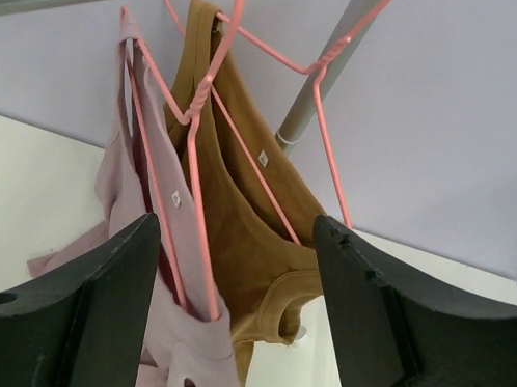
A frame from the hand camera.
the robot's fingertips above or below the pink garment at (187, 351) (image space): above
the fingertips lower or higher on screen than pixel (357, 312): higher
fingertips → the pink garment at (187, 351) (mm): 148
